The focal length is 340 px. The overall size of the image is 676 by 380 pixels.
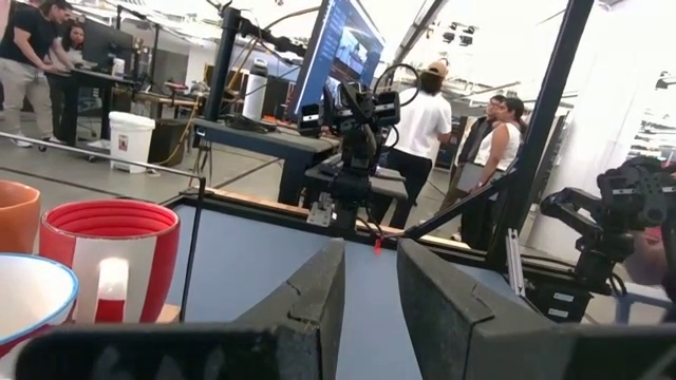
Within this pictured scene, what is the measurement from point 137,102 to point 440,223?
4.445 meters

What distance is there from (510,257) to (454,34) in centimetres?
452.5

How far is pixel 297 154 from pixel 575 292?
2.801ft

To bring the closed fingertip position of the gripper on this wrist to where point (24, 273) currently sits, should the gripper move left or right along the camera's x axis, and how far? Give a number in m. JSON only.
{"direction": "left", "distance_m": 0.176}

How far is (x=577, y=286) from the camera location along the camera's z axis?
0.751 metres

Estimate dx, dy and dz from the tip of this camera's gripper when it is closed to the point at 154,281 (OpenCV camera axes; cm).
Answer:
(-14.7, 4.5, 14.0)

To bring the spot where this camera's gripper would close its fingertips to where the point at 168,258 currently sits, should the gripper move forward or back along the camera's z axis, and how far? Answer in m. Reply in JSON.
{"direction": "forward", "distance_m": 0.148}

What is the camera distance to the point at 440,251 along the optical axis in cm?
76.5

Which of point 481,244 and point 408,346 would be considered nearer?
point 408,346

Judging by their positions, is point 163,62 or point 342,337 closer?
point 342,337

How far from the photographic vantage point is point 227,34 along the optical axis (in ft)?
3.948

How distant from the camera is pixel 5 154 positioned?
3346mm

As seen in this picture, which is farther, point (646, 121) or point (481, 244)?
point (646, 121)

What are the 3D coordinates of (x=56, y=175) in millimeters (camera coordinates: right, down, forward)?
(-2570, -162, 3059)

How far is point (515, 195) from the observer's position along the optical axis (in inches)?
28.69

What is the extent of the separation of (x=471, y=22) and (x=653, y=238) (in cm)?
452.5

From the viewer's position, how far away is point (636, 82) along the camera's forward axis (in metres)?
3.305

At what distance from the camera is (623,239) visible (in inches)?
27.33

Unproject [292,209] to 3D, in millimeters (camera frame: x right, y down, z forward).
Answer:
(-119, 39, 837)

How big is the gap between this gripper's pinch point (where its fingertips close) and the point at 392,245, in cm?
66.9

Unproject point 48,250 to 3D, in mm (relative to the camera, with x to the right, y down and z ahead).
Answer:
(-192, 37, 221)

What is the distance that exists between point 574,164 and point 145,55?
16.968 feet

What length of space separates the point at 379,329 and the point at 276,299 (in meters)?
0.429

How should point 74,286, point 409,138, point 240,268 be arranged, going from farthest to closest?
point 409,138 → point 240,268 → point 74,286

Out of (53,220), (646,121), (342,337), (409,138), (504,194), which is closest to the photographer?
(53,220)

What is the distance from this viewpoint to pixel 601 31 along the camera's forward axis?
362.8cm

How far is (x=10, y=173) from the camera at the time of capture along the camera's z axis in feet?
9.488
